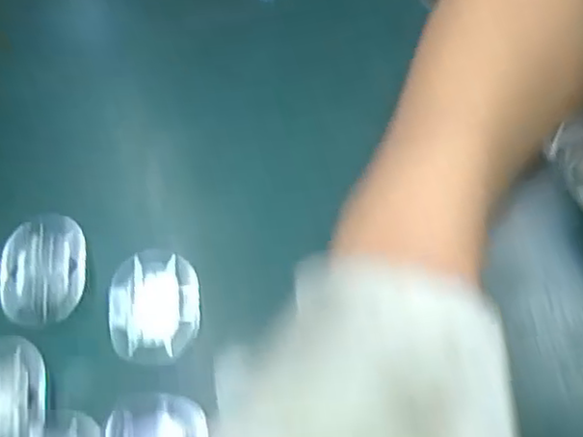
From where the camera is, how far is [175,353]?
29.3cm

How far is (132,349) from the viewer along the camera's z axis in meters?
0.296

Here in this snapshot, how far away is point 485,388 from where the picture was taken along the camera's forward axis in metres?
0.169

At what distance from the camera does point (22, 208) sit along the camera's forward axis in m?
0.579

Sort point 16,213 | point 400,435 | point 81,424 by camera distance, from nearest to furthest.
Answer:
point 400,435 → point 81,424 → point 16,213

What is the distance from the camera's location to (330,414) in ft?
0.562

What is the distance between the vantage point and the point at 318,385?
0.179 m

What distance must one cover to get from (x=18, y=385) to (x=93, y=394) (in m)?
0.030

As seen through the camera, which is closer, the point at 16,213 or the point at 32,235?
the point at 32,235

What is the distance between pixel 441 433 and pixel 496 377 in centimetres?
2.1

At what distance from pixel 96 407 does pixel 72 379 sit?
17mm

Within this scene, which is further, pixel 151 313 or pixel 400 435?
pixel 151 313

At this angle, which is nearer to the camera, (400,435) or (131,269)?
(400,435)

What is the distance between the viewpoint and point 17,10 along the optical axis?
1.574 ft

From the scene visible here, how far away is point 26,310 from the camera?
0.302m

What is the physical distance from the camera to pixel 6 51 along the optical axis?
0.504 metres

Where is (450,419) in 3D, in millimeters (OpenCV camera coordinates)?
(38, 48, 164)

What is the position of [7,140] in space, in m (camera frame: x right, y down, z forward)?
(-0.227, -0.063, 0.548)

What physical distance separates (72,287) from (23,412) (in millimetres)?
56

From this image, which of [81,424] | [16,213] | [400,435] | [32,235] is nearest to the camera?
[400,435]

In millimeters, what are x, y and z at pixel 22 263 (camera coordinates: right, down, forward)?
(-121, 20, 310)

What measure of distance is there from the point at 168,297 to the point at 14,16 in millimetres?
293

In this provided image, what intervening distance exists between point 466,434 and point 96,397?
0.184m
